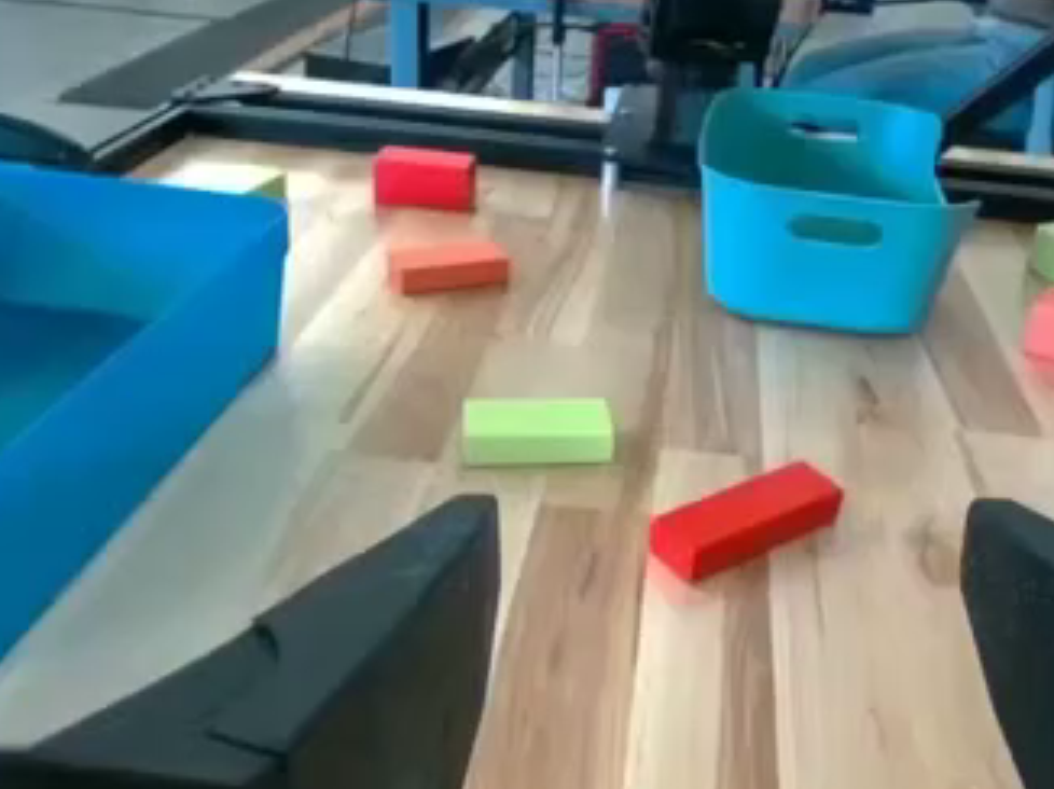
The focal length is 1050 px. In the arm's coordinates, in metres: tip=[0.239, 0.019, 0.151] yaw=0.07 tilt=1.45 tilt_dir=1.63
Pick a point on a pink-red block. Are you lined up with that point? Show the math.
Pink-red block: pixel (761, 515)
Where the gripper would land if it went straight down: below the image
Error right in the image ≈ 0.039 m
Error up in the image ≈ 0.230 m
Image right, in the arm's axes = (cos(yaw), sin(yaw)) = (cos(0.07), sin(0.07)) = (0.998, 0.070)
Image up, in the arm's axes = (-sin(yaw), cos(yaw)) = (-0.070, 0.998)
Move = error right · image right + error up · image up = 0.039 · (0.998, 0.070) + 0.230 · (-0.070, 0.998) = (0.023, 0.232) m
Target = tip + move = (0.239, 0.019) + (0.023, 0.232) = (0.262, 0.251) m
Length of the move = √(0.023² + 0.232²) = 0.233 m
Lined up (within 0.02 m)? 0.233 ≥ 0.02, so no
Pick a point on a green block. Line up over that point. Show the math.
Green block: pixel (515, 428)
Where the gripper would land if it went straight down: below the image
Error right in the image ≈ -0.057 m
Error up in the image ≈ 0.279 m
Image right, in the arm's axes = (cos(yaw), sin(yaw)) = (cos(0.07), sin(0.07)) = (0.998, 0.070)
Image up, in the arm's axes = (-sin(yaw), cos(yaw)) = (-0.070, 0.998)
Move = error right · image right + error up · image up = -0.057 · (0.998, 0.070) + 0.279 · (-0.070, 0.998) = (-0.076, 0.274) m
Target = tip + move = (0.239, 0.019) + (-0.076, 0.274) = (0.163, 0.293) m
Length of the move = √((-0.076)² + 0.274²) = 0.284 m
Lined up before the move (within 0.02 m)? 0.284 ≥ 0.02, so no
